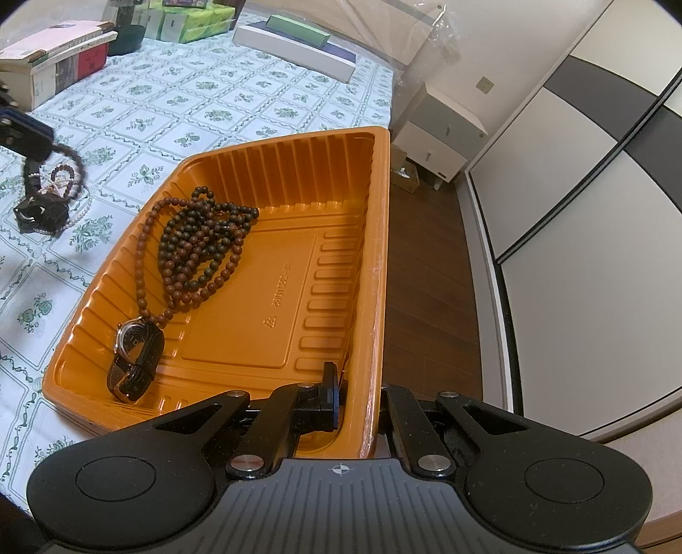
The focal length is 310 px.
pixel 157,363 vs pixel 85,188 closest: pixel 157,363
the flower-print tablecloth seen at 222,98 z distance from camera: 46 centimeters
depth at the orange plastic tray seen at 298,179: 28 centimeters
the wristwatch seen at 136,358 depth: 19 centimeters
